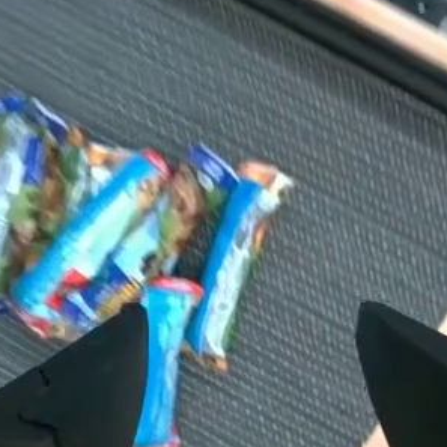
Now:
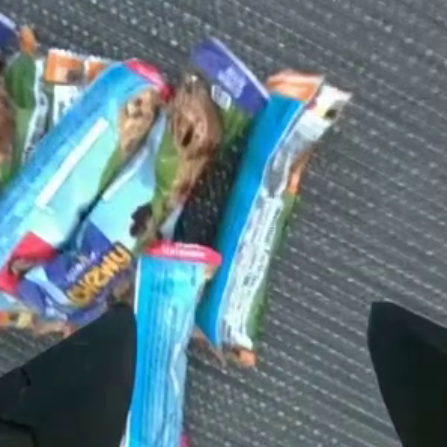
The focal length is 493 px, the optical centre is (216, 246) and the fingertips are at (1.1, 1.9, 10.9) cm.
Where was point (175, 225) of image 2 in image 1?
[173, 267]
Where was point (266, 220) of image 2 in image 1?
[235, 265]
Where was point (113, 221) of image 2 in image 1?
[129, 263]
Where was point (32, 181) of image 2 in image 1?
[73, 232]
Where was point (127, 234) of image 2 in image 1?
[138, 271]
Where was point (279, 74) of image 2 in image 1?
[248, 162]
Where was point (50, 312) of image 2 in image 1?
[82, 324]
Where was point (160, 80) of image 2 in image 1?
[164, 168]
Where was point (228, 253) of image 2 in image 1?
[208, 287]
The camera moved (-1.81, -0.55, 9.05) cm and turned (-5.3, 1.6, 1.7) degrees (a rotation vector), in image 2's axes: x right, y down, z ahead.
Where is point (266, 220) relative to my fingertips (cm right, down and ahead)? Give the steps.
Match in image 1: (235, 265)
Lens distortion: small
Without the rotation = (235, 265) rotated by (5.3, -1.6, -1.7) degrees = (221, 219)
Shift in x = 221 - 266 = -45 px
Pixels from centre = 221 - 216 = 5 px
Depth = (focal length * move right - pixels from centre * move ahead) / shift = (493 * (-1.81) - 5 * 9.05) / (-45) = (-892.33 - 45.25) / (-45) = -937.58 / (-45) = 20.8 cm
Right of the camera = (x - centre x) * depth / focal length = (266 - 216) * 20.8 / 493 = 2.1 cm
Down from the camera = (y - centre y) * depth / focal length = (220 - 246) * 20.8 / 493 = -1.1 cm
Offset = (right, down, depth) - fingertips = (2.1, -1.1, 20.8) - (1.1, 1.9, 10.9) = (1.0, -3.0, 9.9) cm
Would closing now pinch that exact spot? no
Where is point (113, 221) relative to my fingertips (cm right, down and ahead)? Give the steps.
Match in image 1: (129, 263)
Lens distortion: small
Without the rotation = (129, 263) rotated by (5.3, -1.6, -1.7) degrees = (115, 220)
Shift in x = 115 - 113 = 2 px, too small to triangulate
Estimated depth: about 19.2 cm
Right of the camera = (x - centre x) * depth / focal length = (113 - 216) * 19.2 / 493 = -4.0 cm
Down from the camera = (y - centre y) * depth / focal length = (221 - 246) * 19.2 / 493 = -1.0 cm
Offset = (right, down, depth) - fingertips = (-4.0, -1.0, 19.2) - (1.1, 1.9, 10.9) = (-5.1, -2.9, 8.3) cm
Would closing now pinch that exact spot? no
